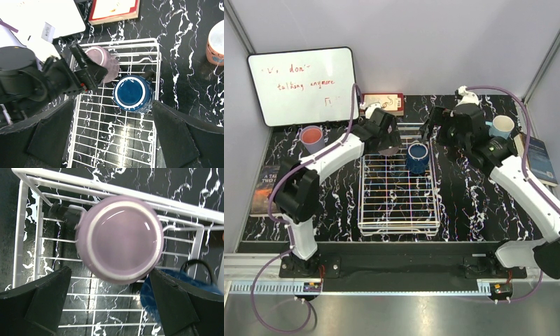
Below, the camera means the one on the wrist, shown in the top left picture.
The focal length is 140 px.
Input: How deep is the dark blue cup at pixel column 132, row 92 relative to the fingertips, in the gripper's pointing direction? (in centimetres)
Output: 10.2cm
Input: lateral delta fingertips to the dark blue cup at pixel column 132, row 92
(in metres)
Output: Right: 0.046m
